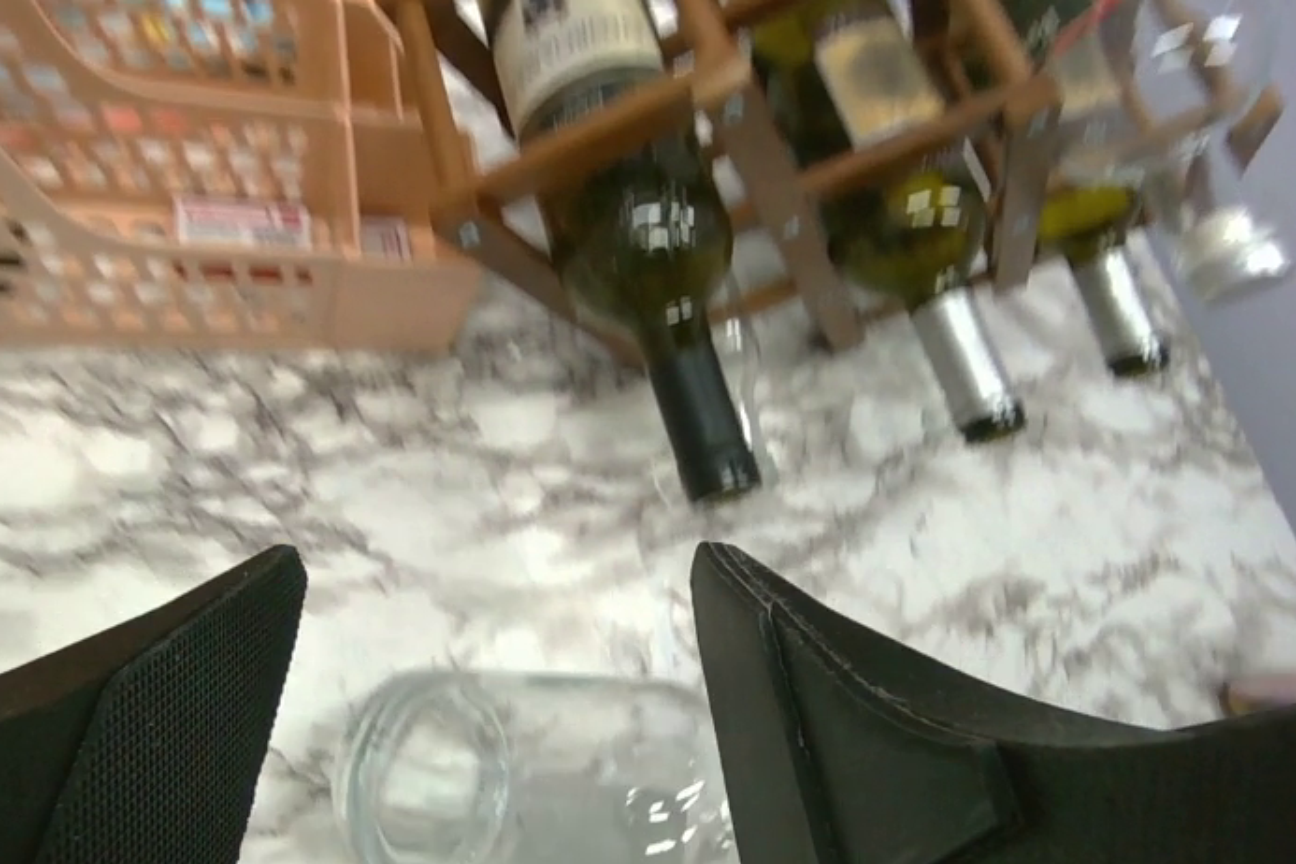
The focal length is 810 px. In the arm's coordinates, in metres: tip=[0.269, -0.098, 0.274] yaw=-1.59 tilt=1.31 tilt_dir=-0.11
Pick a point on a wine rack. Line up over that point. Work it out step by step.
Wine rack: pixel (997, 116)
Where the gripper would land: (334, 719)
Error right in the picture ≈ 0.225 m
Error up in the picture ≈ 0.221 m
Picture right, in the arm's axes = (cos(yaw), sin(yaw)) = (cos(-1.59), sin(-1.59)) = (-0.019, -1.000)
Picture up, in the arm's axes = (-sin(yaw), cos(yaw)) = (1.000, -0.019)
Move = error right × picture right + error up × picture up = 0.225 × (-0.019, -1.000) + 0.221 × (1.000, -0.019) = (0.217, -0.229) m
New position = tip + move = (0.269, -0.098) + (0.217, -0.229) = (0.486, -0.327) m
Distance to move = √(0.217² + (-0.229)²) = 0.315 m
Lined up to begin with (within 0.02 m)? 0.315 ≥ 0.02, so no
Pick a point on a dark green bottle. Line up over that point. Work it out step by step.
Dark green bottle: pixel (640, 223)
Where the gripper would land: (334, 719)
Error right in the picture ≈ 0.081 m
Error up in the picture ≈ 0.166 m
Picture right, in the arm's axes = (cos(yaw), sin(yaw)) = (cos(-1.59), sin(-1.59)) = (-0.019, -1.000)
Picture up, in the arm's axes = (-sin(yaw), cos(yaw)) = (1.000, -0.019)
Move = error right × picture right + error up × picture up = 0.081 × (-0.019, -1.000) + 0.166 × (1.000, -0.019) = (0.164, -0.084) m
New position = tip + move = (0.269, -0.098) + (0.164, -0.084) = (0.433, -0.182) m
Distance to move = √(0.164² + (-0.084)²) = 0.184 m
Lined up to begin with (within 0.02 m)? 0.184 ≥ 0.02, so no
